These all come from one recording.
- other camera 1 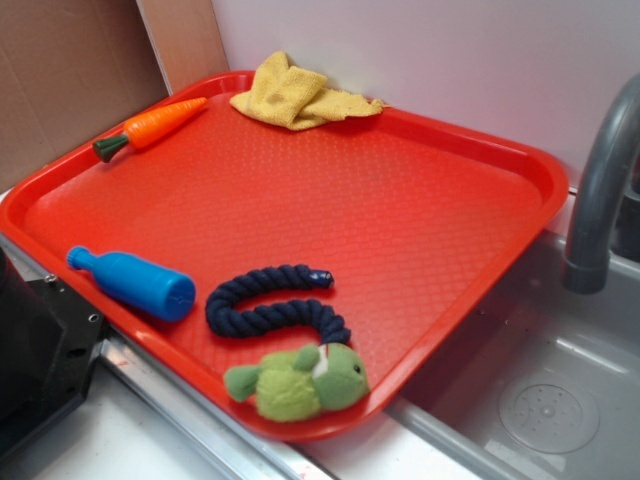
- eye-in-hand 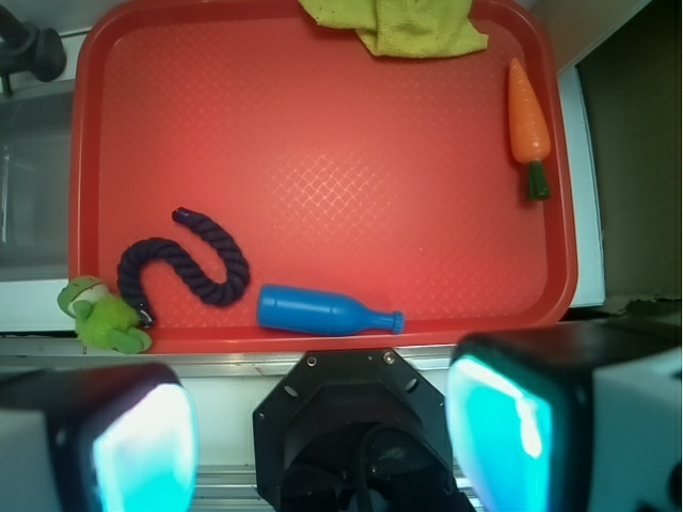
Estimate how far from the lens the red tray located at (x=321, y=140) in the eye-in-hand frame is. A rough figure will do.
0.27 m
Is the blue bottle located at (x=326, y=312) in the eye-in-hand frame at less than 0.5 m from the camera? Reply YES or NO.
YES
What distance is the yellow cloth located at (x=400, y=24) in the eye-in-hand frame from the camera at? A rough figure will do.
0.26 m
